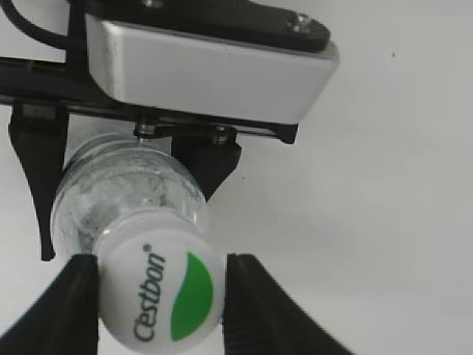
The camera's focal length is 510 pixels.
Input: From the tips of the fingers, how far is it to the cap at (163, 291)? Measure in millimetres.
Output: 18 millimetres
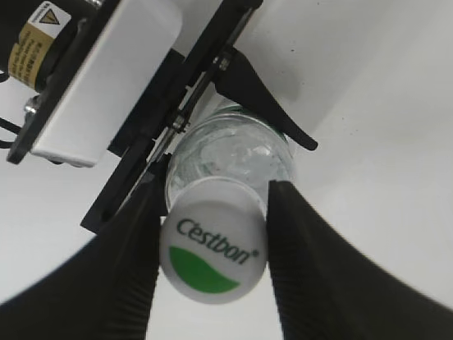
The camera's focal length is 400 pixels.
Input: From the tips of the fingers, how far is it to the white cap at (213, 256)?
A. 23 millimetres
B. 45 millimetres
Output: A
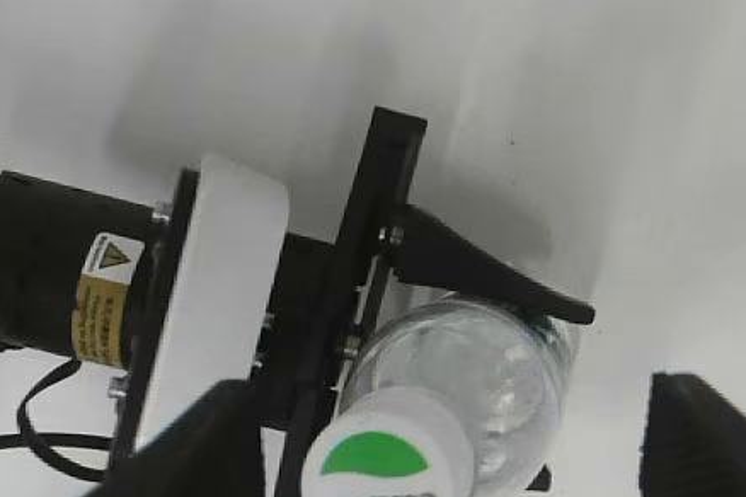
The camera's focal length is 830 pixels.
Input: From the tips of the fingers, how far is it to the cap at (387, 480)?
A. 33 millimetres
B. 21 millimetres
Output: A
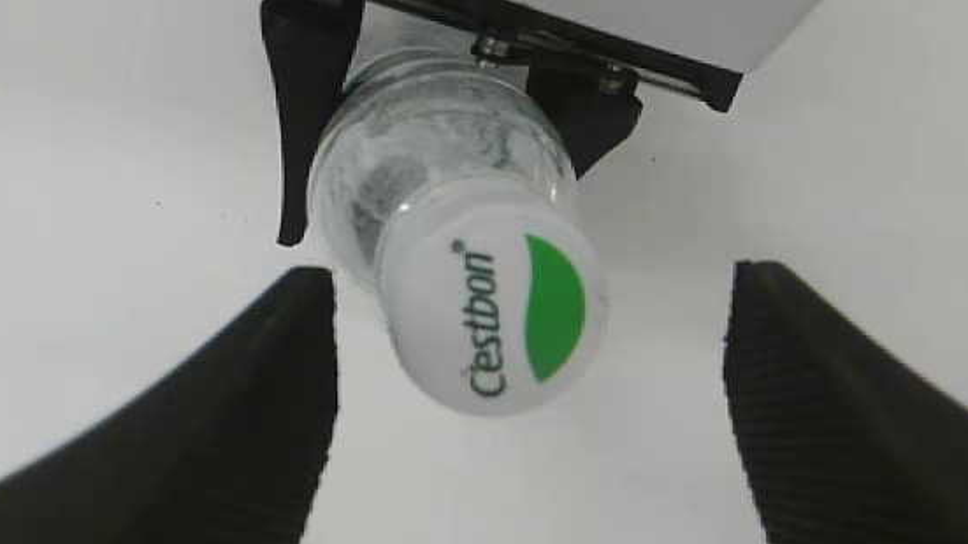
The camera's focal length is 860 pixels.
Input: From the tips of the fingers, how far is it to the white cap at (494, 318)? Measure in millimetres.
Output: 12 millimetres
